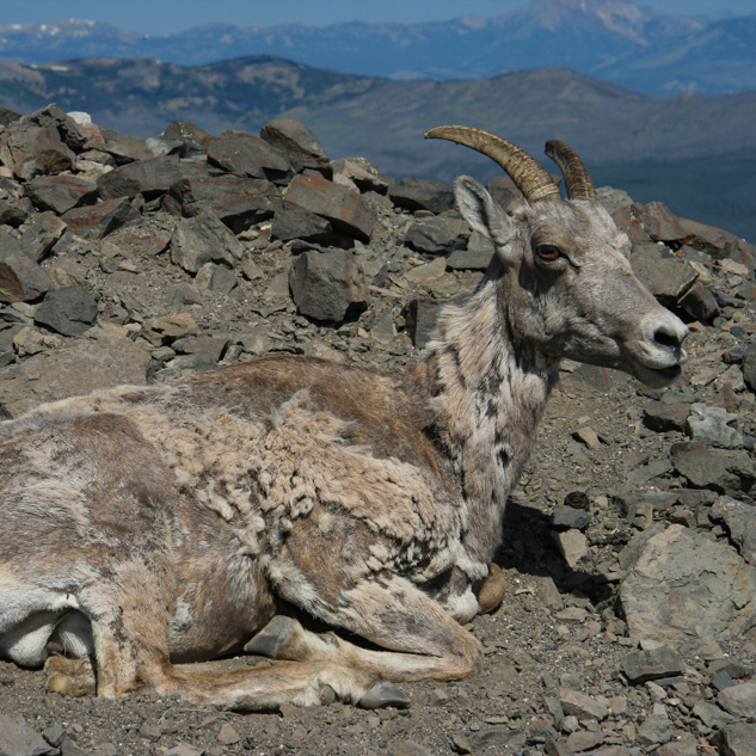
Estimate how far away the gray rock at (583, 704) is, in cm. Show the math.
Endpoints: (558, 698), (608, 709)
Physical size ≈ 33.8 cm
Size in pixels = √((608 − 558)² + (709 − 698)²) = 51 px
Focal length ≈ 800 px
Distance = focal length × physical size ÷ size in pixels = 800 × 33.8 ÷ 51 = 530.2 cm
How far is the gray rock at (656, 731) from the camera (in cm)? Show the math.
Endpoints: (636, 730), (672, 730)
Physical size ≈ 23.0 cm
Size in pixels = 672 − 636 = 36 px
Distance = focal length × physical size ÷ size in pixels = 800 × 23.0 ÷ 36 = 511.1 cm
